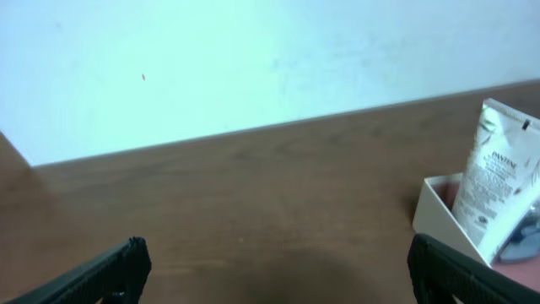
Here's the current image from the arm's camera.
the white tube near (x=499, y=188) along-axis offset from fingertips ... 13 cm
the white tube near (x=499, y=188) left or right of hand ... right
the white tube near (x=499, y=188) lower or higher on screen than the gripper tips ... higher
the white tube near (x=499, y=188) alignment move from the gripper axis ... right by 20 cm; down by 6 cm
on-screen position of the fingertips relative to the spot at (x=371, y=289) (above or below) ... above
